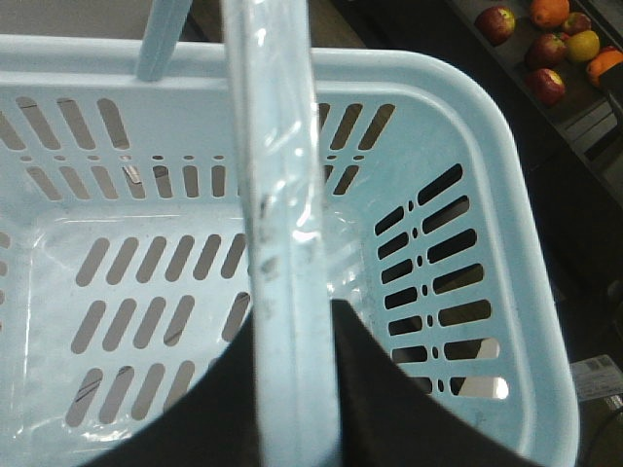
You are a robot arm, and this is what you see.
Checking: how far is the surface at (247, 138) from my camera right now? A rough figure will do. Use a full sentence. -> From where the picture was taken, the surface at (247, 138) is about 9 centimetres away.
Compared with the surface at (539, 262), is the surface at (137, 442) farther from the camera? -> nope
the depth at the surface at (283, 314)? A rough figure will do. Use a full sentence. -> The distance from the camera to the surface at (283, 314) is 8 centimetres.
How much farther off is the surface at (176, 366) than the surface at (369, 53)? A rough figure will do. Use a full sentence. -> The front-to-back separation from the surface at (369, 53) back to the surface at (176, 366) is 8 centimetres.
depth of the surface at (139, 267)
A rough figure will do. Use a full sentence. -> The range from the camera to the surface at (139, 267) is 32 centimetres.
